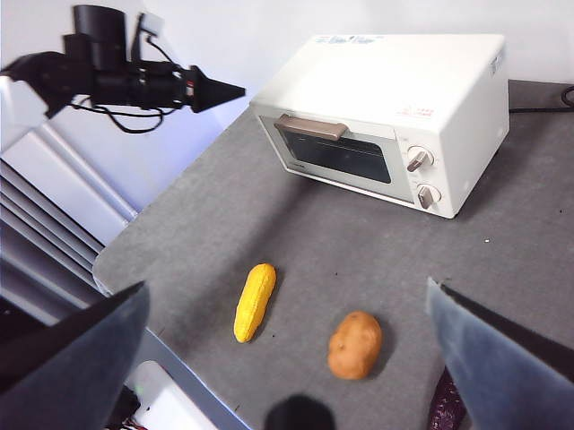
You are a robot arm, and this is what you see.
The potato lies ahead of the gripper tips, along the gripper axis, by 30.4 cm.
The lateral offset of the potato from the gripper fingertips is 7.9 cm right.
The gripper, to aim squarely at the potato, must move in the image down.
